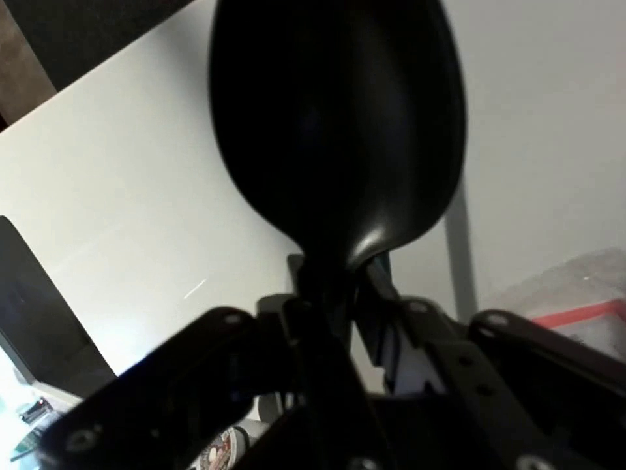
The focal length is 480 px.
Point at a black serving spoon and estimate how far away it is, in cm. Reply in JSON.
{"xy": [336, 90], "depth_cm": 14.0}
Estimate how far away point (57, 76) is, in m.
2.018
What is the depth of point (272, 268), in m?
0.341
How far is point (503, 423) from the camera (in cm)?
7.8
